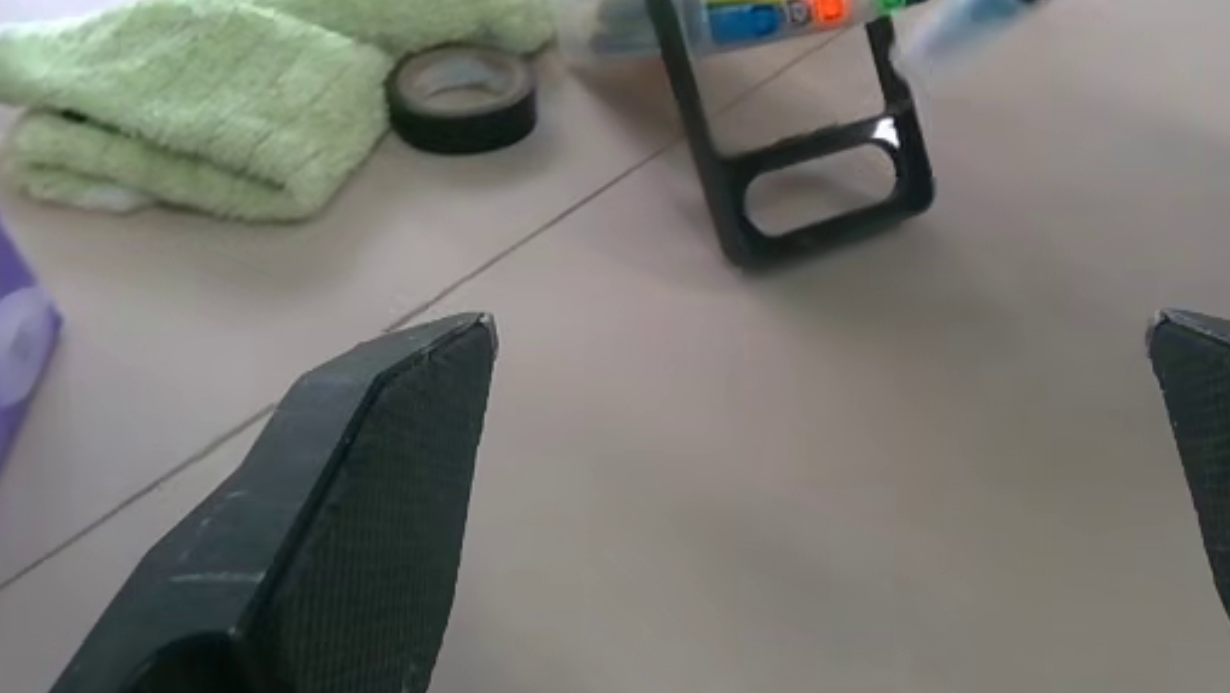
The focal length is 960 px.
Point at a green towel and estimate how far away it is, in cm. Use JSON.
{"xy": [223, 98], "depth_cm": 28.0}
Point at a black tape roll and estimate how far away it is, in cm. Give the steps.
Location: (461, 98)
Edge pixels: (388, 99), (536, 99)
Size in the image = 536 - 388 = 148 px
Physical size ≈ 4.9 cm
Depth = focal length * physical size / size in the image = 960 * 4.9 / 148 = 31.8 cm
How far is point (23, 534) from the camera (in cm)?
20.3
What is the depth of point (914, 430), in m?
0.253
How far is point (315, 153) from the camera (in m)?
0.286
